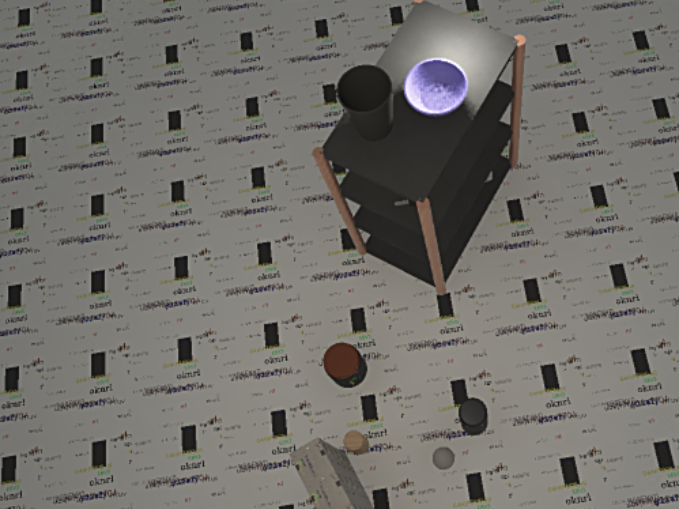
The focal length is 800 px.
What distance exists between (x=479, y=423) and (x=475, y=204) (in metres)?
0.495

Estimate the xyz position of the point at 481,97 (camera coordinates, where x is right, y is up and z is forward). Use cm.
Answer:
(22.8, 25.5, 127.9)

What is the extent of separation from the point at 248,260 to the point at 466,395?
551 millimetres

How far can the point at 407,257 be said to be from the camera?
1.692 metres

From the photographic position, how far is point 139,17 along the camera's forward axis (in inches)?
80.31

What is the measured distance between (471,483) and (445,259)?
45.5 centimetres

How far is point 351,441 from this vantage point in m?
1.521

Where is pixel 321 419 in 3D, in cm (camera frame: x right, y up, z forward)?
(-3.4, -33.0, 162.4)

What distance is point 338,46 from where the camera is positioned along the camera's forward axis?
191.3 centimetres

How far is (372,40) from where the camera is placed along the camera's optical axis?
1.903 m

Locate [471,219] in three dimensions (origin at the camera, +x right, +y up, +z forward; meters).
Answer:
(0.281, 0.074, 1.694)

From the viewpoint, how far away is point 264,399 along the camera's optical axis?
1.659 m

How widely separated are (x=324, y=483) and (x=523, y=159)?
0.830m

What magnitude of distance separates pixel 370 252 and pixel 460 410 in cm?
41.9

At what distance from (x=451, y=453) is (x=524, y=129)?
727mm

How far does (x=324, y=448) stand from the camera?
134.8 centimetres

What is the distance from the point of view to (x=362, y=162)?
127.7cm

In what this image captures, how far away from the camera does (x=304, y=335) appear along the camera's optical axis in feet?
5.542
